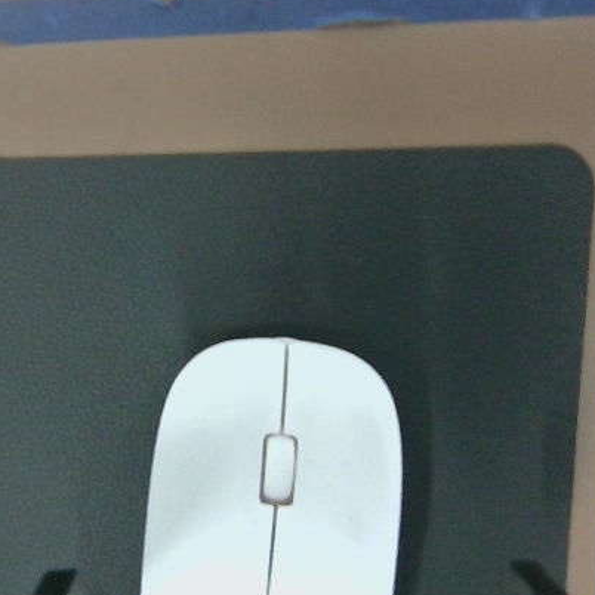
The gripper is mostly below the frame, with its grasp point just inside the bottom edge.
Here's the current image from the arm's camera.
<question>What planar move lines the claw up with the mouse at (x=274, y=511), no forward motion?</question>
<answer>3 mm to the left / 18 mm up</answer>
